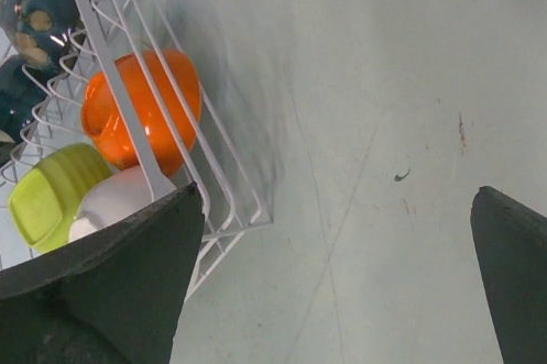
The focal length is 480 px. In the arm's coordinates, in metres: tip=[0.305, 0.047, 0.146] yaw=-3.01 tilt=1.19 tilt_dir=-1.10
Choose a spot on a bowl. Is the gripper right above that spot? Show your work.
Bowl: at (101, 120)
Going straight down, the gripper lands at: (497, 209)
Offset right in the image ≈ -0.287 m
Offset up in the image ≈ 0.074 m
Image right, in the arm's axes = (cos(yaw), sin(yaw)) = (cos(-3.01), sin(-3.01)) = (-0.991, -0.131)
Image up, in the arm's axes = (-sin(yaw), cos(yaw)) = (0.131, -0.991)
Move = offset right × image right + offset up × image up = -0.287 × (-0.991, -0.131) + 0.074 × (0.131, -0.991) = (0.294, -0.036) m
Target = tip + move = (0.305, 0.047) + (0.294, -0.036) = (0.599, 0.011) m
Distance to move = √(0.294² + (-0.036)²) = 0.296 m
Lined up (within 0.02 m)? 0.296 ≥ 0.02, so no
